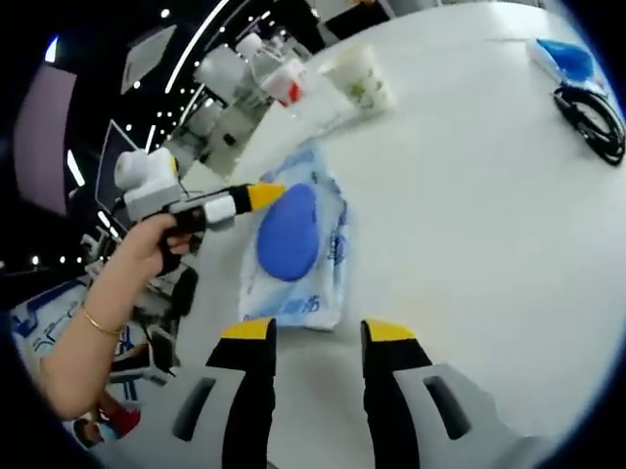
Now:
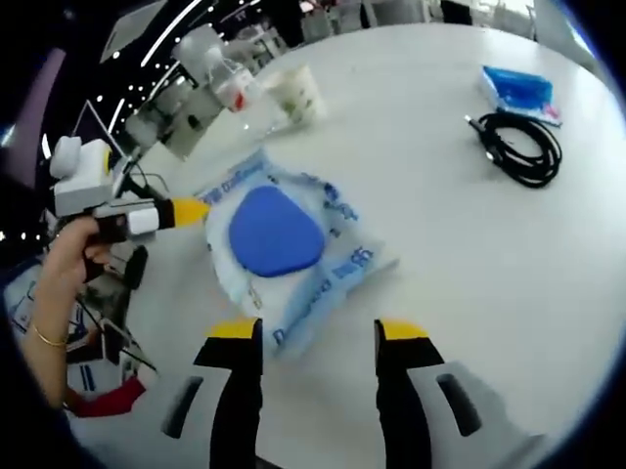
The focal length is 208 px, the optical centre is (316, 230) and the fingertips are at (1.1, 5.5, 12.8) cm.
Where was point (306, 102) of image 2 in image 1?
[376, 84]
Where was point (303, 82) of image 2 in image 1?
[370, 61]
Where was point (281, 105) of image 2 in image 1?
[345, 90]
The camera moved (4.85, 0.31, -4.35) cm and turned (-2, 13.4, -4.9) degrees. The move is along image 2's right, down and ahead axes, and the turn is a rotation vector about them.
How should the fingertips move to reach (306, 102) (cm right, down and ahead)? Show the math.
In image 1: (376, 84)
Lens distortion: too large to triangulate
Depth by eye ≈ 22.9 cm
Right of the camera ≈ -1.3 cm
Down from the camera ≈ -16.5 cm
From the fingertips = (right, down, depth) - fingertips = (-1.3, -16.5, 22.9) - (1.1, 5.5, 12.8) = (-2.4, -22.0, 10.1) cm
Between the fingers? no
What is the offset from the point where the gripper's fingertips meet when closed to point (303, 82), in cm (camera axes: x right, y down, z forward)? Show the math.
In image 1: (370, 61)
Lens distortion: too large to triangulate
Depth by eye ≈ 20.8 cm
Right of the camera ≈ -1.6 cm
Down from the camera ≈ -18.3 cm
From the fingertips = (right, down, depth) - fingertips = (-1.6, -18.3, 20.8) - (1.1, 5.5, 12.8) = (-2.7, -23.8, 8.0) cm
Between the fingers? no
